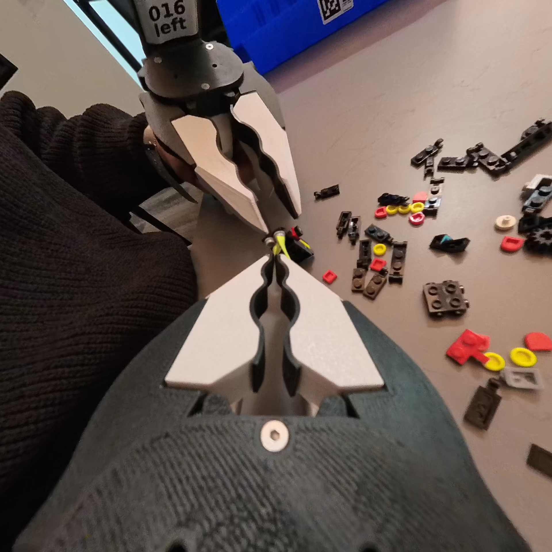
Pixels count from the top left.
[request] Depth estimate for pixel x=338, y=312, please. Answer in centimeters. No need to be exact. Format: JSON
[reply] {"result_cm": 9}
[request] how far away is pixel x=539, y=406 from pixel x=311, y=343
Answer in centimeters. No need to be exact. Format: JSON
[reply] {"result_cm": 11}
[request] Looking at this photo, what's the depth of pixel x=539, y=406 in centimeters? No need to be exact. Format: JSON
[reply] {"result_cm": 10}
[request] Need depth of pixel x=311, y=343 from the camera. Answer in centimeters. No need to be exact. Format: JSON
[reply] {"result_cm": 8}
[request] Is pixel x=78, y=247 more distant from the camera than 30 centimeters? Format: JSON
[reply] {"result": false}
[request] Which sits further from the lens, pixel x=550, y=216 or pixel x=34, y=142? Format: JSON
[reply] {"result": "pixel x=34, y=142"}
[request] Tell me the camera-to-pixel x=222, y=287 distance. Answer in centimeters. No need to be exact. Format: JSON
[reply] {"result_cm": 10}
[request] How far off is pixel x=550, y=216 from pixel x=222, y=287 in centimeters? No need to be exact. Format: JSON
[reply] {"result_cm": 17}
